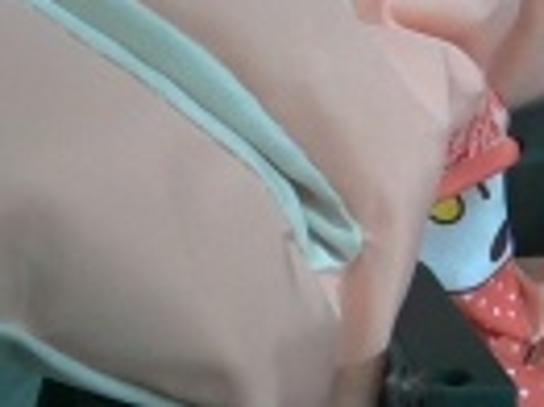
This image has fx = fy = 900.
Report the depth value at the surface at (x=371, y=230).
A) 31.3cm
B) 16.2cm
C) 4.3cm
D) 8.4cm
Answer: D
Tell me how far into the scene the surface at (x=72, y=134) sits, measured from the camera.
A) 6.9cm
B) 3.8cm
C) 2.0cm
D) 1.1cm
Answer: A
Which object, the surface at (x=193, y=2) or the surface at (x=396, y=2), has more distance to the camera?
A) the surface at (x=396, y=2)
B) the surface at (x=193, y=2)
Answer: A
How far into the scene is the surface at (x=159, y=367), counting from the camera?
A) 3.6cm
B) 29.7cm
C) 14.8cm
D) 7.3cm
Answer: D
Tell me how far into the scene the surface at (x=475, y=400) sits, measured from the camera.
A) 1.9cm
B) 3.7cm
C) 7.3cm
Answer: C
Give the 3D distance separating the surface at (x=193, y=2) and the surface at (x=396, y=2).
A) 2.8cm
B) 5.8cm
C) 1.3cm
Answer: A
Let me know whether the surface at (x=226, y=213) is farther from the camera than 10cm.
A) No
B) Yes
Answer: A
